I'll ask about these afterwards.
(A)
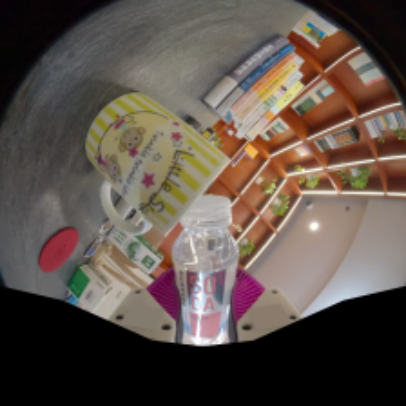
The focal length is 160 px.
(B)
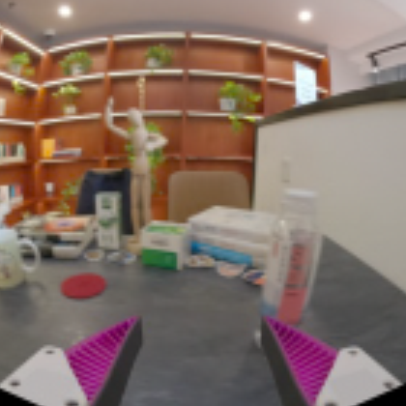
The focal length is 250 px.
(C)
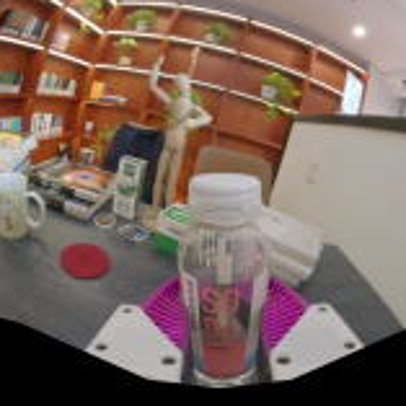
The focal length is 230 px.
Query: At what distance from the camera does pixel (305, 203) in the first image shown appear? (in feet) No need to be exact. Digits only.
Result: 7
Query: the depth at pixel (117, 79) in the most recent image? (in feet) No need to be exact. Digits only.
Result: 7
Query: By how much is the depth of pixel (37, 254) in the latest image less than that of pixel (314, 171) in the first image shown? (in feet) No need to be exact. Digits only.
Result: 4
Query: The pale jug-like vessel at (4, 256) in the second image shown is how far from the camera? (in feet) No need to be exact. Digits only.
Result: 1
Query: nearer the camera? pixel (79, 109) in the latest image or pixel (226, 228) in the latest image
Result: pixel (226, 228) in the latest image
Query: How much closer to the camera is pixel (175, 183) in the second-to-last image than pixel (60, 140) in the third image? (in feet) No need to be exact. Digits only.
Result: 3
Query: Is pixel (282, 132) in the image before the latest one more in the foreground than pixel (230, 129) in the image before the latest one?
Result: yep
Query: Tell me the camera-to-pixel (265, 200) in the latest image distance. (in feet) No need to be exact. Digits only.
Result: 3
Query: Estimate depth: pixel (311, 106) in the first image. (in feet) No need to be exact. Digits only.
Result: 3
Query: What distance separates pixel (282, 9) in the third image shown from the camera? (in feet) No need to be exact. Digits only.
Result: 5
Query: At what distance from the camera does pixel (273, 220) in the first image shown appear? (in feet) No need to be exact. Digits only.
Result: 7
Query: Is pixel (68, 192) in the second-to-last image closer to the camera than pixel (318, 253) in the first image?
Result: nope
